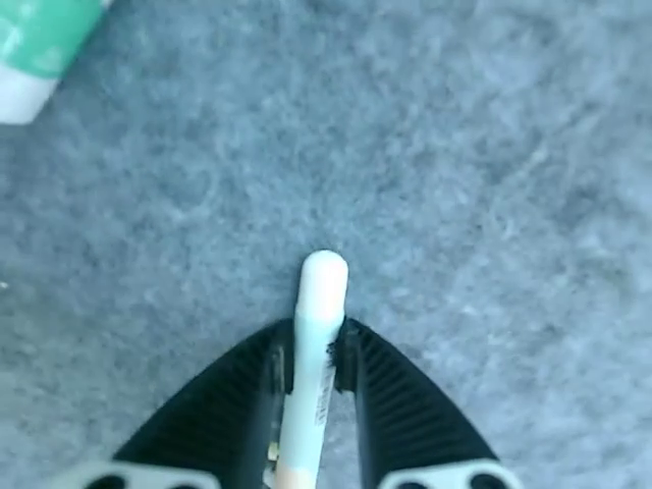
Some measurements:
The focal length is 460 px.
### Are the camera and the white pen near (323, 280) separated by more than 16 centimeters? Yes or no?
no

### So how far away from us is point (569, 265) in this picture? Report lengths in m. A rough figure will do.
approximately 0.11 meters

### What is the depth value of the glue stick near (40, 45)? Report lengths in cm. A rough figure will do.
approximately 8 centimeters

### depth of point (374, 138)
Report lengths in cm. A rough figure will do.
approximately 10 centimeters

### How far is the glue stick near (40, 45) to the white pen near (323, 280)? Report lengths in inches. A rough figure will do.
approximately 3 inches

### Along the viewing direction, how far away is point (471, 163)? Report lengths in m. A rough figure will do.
approximately 0.10 meters

